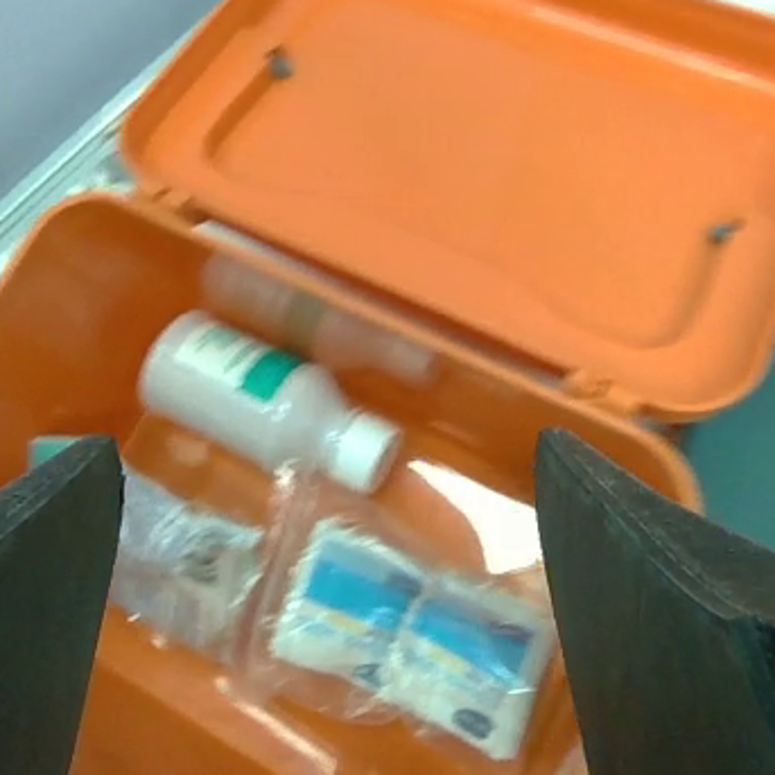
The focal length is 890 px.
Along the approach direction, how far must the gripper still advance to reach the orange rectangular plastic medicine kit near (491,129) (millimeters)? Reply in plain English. Projected onto the approach axis, the distance from the fingertips to the orange rectangular plastic medicine kit near (491,129) comes to 182 millimeters.
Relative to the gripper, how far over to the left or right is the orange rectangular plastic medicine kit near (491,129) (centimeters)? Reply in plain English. The arm's lateral step to align the jaws with the orange rectangular plastic medicine kit near (491,129) is 5.5 centimeters right.
